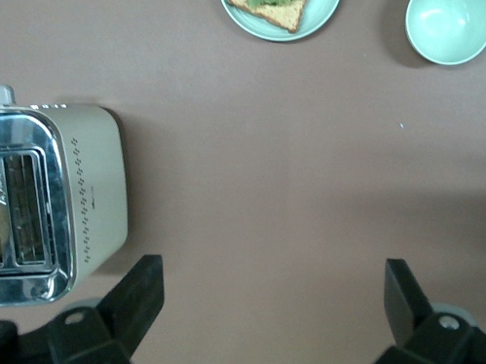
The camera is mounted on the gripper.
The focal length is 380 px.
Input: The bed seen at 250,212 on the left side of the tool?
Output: Not in this picture
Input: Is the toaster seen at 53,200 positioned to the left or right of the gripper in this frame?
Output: Left
